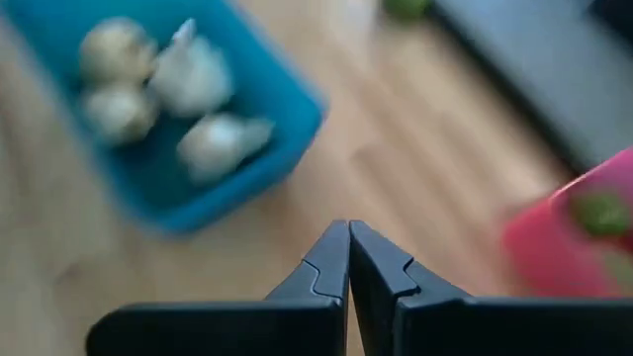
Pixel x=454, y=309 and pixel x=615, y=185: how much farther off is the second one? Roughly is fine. The depth of pixel x=615, y=185 minus the depth of pixel x=454, y=309 comes out to 21cm.
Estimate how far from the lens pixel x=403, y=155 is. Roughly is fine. The z-distance from the camera to pixel x=403, y=155 is 28cm.
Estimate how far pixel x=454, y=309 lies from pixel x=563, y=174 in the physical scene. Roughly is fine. The distance separating pixel x=563, y=174 and pixel x=454, y=309 is roughly 34cm.
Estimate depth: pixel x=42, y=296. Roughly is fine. The depth of pixel x=42, y=296 is 19cm.
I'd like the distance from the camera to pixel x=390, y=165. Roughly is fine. The depth of pixel x=390, y=165 is 28cm.
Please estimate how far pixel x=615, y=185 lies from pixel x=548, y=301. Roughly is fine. The distance separating pixel x=615, y=185 and pixel x=548, y=301 is roughly 30cm.
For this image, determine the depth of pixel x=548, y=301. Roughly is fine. Pixel x=548, y=301 has a depth from the camera of 4cm.
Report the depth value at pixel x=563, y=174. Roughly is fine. Along the camera's viewing axis, pixel x=563, y=174 is 31cm out.
